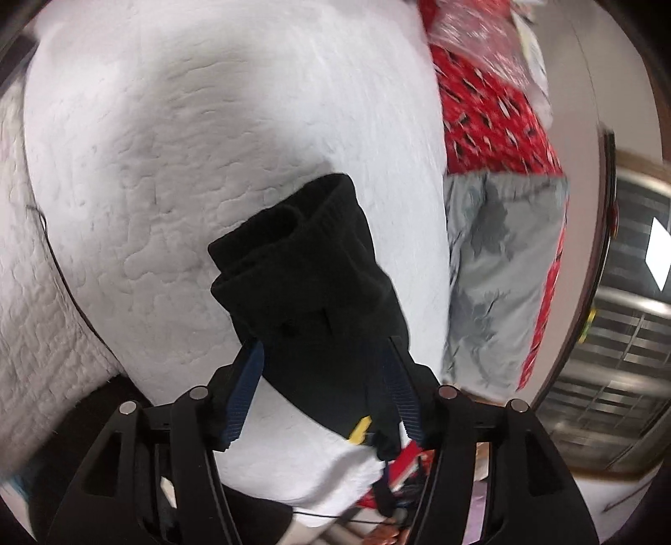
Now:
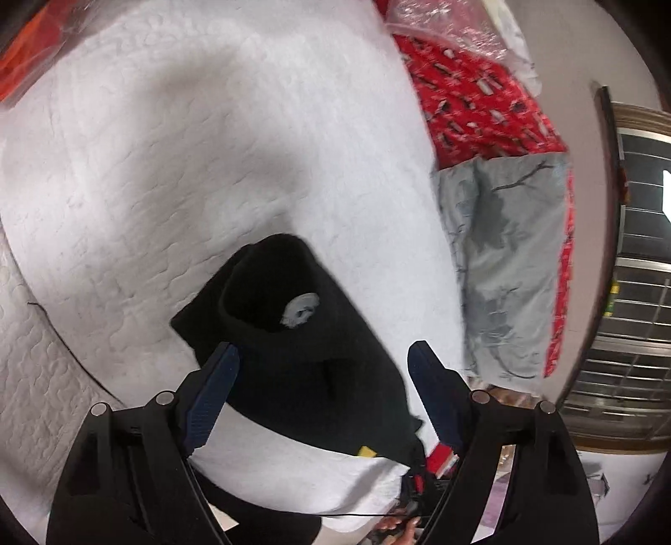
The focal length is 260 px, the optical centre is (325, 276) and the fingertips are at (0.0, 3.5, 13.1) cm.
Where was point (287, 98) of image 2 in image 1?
[338, 72]
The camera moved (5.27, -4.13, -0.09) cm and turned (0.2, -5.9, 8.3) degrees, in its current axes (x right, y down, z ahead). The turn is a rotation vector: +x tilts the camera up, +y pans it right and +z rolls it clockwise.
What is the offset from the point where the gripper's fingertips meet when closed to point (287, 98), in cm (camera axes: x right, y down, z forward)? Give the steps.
Match in image 1: (338, 72)
Lens distortion: too large to triangulate
Estimated depth ≈ 20.3 cm
Right of the camera ≈ -3.6 cm
Down from the camera ≈ -17.0 cm
Offset = (right, down, depth) - fingertips = (-3.6, -17.0, 20.3) - (0.0, 3.5, 13.1) = (-3.6, -20.5, 7.2) cm
Is that point where the fingertips would close? no
